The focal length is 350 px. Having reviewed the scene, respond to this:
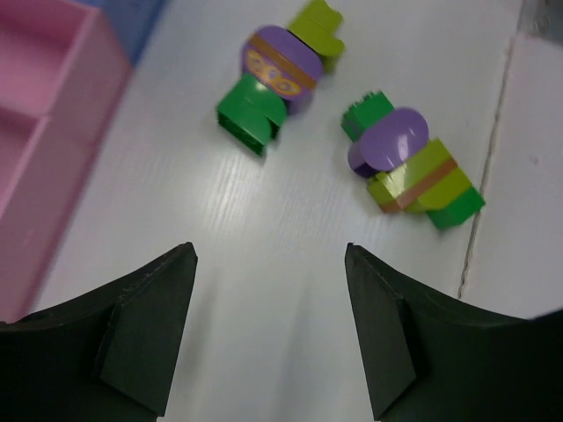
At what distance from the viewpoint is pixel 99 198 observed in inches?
10.47

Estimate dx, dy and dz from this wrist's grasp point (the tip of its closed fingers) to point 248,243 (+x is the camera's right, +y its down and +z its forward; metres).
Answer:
(-0.022, 0.008, 0.128)

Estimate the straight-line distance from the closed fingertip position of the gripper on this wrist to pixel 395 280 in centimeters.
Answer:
6.2

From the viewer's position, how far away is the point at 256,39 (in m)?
0.267

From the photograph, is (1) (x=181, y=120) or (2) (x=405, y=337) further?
(1) (x=181, y=120)

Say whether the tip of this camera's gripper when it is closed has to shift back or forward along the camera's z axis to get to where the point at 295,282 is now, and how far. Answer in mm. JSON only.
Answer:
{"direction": "forward", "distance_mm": 129}

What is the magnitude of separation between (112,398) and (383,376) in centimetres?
7.1

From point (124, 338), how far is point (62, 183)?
19.8cm

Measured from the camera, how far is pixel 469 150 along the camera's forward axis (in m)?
0.313

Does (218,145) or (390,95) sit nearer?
(218,145)

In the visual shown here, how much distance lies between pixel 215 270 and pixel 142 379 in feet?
0.573

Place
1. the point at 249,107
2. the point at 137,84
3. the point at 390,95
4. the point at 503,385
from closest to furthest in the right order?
the point at 503,385 < the point at 249,107 < the point at 137,84 < the point at 390,95

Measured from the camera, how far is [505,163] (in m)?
0.312

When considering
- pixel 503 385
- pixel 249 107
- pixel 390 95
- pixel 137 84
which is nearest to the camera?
pixel 503 385

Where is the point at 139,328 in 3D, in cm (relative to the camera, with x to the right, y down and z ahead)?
(-4.0, 3.2, 9.5)

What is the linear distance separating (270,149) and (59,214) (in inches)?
6.55

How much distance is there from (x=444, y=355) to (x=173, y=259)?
0.096 metres

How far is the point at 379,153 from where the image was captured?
26.9cm

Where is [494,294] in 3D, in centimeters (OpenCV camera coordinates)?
(18.1, 7.2, 29.5)

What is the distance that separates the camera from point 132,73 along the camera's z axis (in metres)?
0.281

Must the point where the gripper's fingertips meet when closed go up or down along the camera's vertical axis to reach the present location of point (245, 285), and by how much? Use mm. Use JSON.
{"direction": "down", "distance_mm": 40}

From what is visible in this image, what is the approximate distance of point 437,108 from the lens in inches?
12.37

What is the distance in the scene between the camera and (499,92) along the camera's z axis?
12.78 inches

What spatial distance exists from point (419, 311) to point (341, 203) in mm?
217

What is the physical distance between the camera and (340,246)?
28.7cm

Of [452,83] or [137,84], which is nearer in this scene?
[137,84]

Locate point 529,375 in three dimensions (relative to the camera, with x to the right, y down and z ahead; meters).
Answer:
(0.032, 0.022, 0.045)
